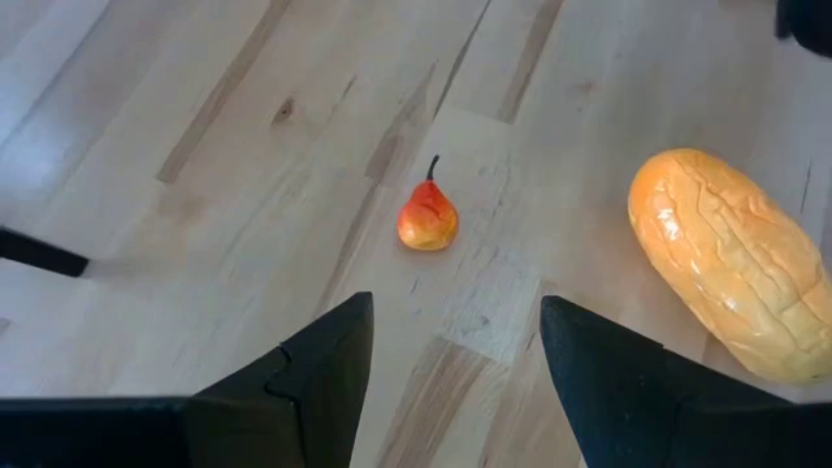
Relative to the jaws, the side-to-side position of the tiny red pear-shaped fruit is 0.6cm to the left.
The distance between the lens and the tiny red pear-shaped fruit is 20.2cm.
